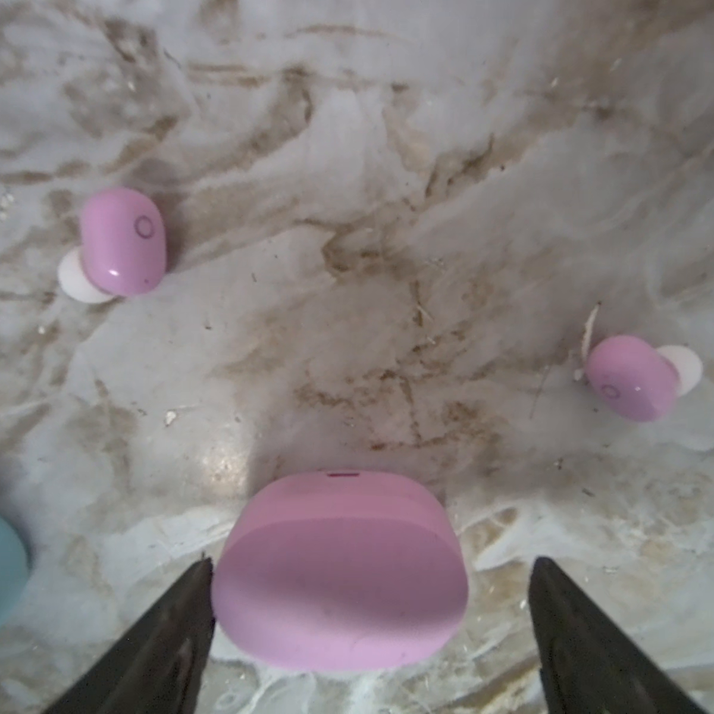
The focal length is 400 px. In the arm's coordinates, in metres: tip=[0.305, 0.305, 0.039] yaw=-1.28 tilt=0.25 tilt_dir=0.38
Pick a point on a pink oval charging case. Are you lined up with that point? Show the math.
Pink oval charging case: at (340, 586)
Going straight down, the gripper lands at: (367, 581)
Offset right in the image ~ -0.006 m
Offset up in the image ~ 0.003 m
Image right, in the arm's axes = (cos(yaw), sin(yaw)) = (cos(-1.28), sin(-1.28)) = (0.287, -0.958)
Image up, in the arm's axes = (-sin(yaw), cos(yaw)) = (0.958, 0.287)
Move = offset right * image right + offset up * image up = -0.006 * (0.287, -0.958) + 0.003 * (0.958, 0.287) = (0.001, 0.007) m
New position = tip + move = (0.305, 0.305) + (0.001, 0.007) = (0.306, 0.312) m
Distance to move = sqrt(0.001**2 + 0.007**2) = 0.007 m
Lined up (within 0.02 m)? 0.007 < 0.02, so yes
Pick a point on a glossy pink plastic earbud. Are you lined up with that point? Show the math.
Glossy pink plastic earbud: at (117, 263)
Going straight down, the gripper lands at: (367, 581)
Offset right in the image ~ -0.052 m
Offset up in the image ~ 0.069 m
Image right, in the arm's axes = (cos(yaw), sin(yaw)) = (cos(-1.28), sin(-1.28)) = (0.287, -0.958)
Image up, in the arm's axes = (-sin(yaw), cos(yaw)) = (0.958, 0.287)
Move = offset right * image right + offset up * image up = -0.052 * (0.287, -0.958) + 0.069 * (0.958, 0.287) = (0.051, 0.070) m
New position = tip + move = (0.305, 0.305) + (0.051, 0.070) = (0.356, 0.375) m
Distance to move = sqrt(0.051**2 + 0.070**2) = 0.087 m
Lined up (within 0.02 m)? 0.087 >= 0.02, so no
